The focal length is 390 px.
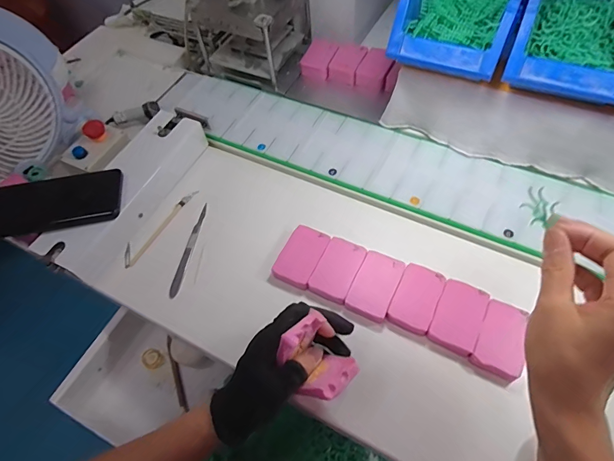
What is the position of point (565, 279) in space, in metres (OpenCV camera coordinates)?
(0.169, 0.032, 0.258)

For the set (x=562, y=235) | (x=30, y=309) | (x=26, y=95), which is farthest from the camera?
(x=30, y=309)

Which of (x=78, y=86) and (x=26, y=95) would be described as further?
(x=78, y=86)

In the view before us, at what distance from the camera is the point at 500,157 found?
520 mm

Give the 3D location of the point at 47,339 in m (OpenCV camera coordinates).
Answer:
(-0.796, 0.333, 1.208)

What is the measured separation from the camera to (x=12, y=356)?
3.928ft

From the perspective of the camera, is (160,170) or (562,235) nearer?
(562,235)

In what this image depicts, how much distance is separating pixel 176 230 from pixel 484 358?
38.8 centimetres

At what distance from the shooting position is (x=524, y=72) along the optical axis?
420 millimetres

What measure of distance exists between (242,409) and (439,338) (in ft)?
0.675

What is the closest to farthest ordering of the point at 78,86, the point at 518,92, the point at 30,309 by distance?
the point at 518,92 → the point at 78,86 → the point at 30,309

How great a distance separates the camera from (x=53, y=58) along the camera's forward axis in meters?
0.519

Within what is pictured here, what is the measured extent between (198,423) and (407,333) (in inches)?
8.77

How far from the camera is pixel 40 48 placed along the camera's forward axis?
506 mm

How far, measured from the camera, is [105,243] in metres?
0.477

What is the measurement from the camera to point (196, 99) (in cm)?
63.9

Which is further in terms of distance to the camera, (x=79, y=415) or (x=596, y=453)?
(x=79, y=415)

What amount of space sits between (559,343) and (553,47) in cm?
35.1

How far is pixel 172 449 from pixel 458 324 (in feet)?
0.970

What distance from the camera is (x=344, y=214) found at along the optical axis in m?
0.516

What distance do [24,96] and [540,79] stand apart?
62.2 cm

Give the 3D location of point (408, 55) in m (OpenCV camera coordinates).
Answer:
(0.119, -0.205, 0.462)

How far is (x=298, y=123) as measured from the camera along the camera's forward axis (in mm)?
591
